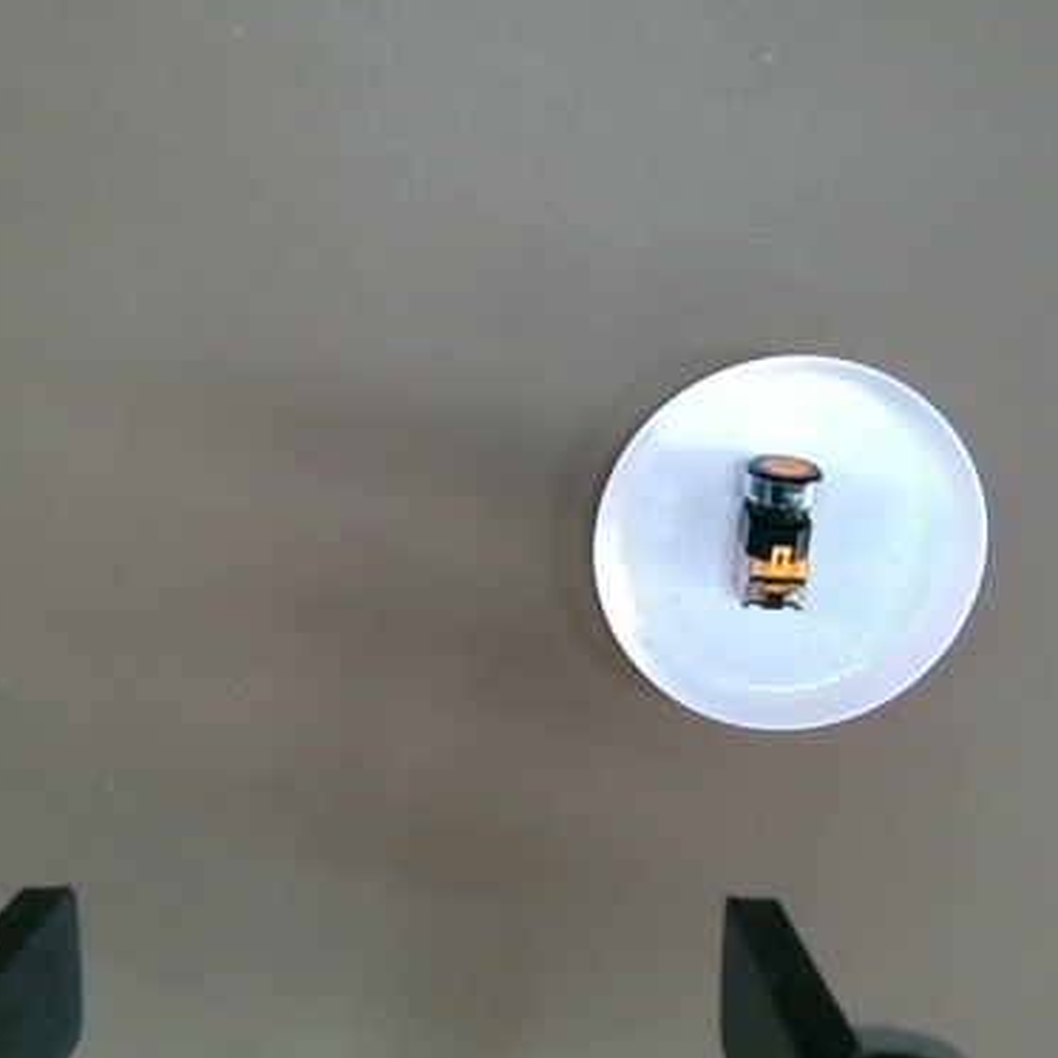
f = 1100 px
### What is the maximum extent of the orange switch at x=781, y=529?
7.3 centimetres

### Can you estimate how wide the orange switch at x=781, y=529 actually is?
3.0 centimetres

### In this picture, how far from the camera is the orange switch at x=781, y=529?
50.3 centimetres

